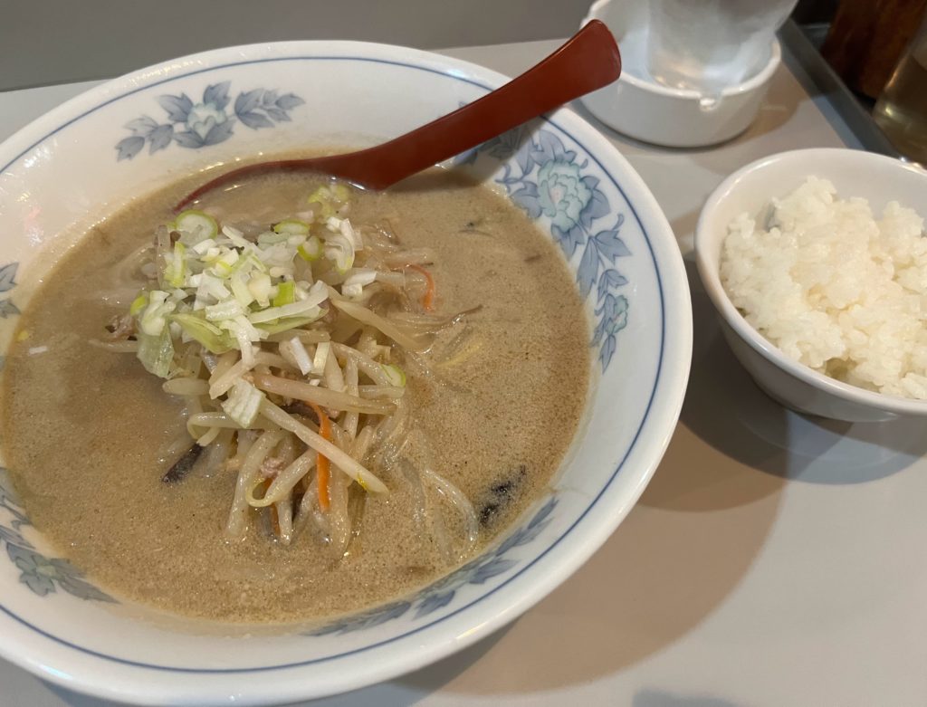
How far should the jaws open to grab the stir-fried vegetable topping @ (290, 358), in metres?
Approx. 0.09 metres

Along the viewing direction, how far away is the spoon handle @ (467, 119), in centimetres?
Approx. 32 centimetres

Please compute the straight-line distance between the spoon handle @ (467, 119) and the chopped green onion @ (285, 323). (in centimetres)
Approx. 11 centimetres

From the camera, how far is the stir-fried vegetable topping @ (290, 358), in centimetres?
Approx. 27 centimetres

